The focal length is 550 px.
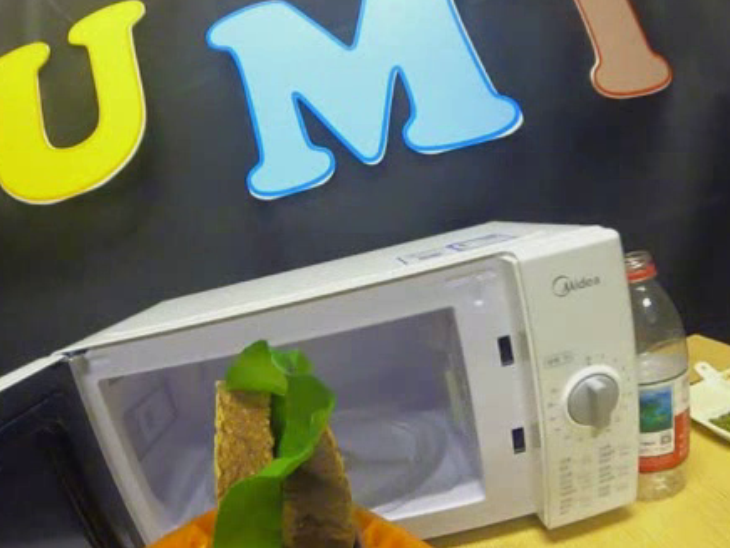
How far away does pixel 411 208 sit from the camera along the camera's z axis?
2.129 feet

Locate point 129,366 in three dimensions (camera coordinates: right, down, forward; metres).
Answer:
(-0.164, 0.074, 0.356)

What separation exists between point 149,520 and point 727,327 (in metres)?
0.766

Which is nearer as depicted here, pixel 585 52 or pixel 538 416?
pixel 538 416

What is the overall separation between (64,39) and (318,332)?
67.5 cm

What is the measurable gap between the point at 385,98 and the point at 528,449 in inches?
18.89

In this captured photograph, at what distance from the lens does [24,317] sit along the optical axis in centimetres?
68.1

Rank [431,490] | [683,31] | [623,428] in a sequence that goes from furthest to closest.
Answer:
[683,31] → [431,490] → [623,428]

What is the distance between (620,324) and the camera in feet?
1.056

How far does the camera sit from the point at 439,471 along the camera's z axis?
428 mm

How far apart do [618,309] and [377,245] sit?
1.218 feet

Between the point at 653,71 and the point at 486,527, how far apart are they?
661 mm

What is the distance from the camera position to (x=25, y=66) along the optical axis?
65.6cm

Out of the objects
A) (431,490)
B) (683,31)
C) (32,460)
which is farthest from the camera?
(683,31)

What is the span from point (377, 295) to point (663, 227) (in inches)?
19.72

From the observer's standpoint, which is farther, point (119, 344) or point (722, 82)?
point (722, 82)

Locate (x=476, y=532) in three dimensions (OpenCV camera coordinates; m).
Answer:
(0.095, 0.230, 0.384)

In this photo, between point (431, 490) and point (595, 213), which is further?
point (595, 213)

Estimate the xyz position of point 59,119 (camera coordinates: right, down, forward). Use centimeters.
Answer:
(-41.7, -25.5, 65.3)

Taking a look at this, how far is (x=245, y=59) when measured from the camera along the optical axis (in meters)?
0.645

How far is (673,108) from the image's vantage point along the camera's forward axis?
0.631 meters

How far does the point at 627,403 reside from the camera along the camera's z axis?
1.087ft

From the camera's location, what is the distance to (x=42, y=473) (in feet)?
0.906
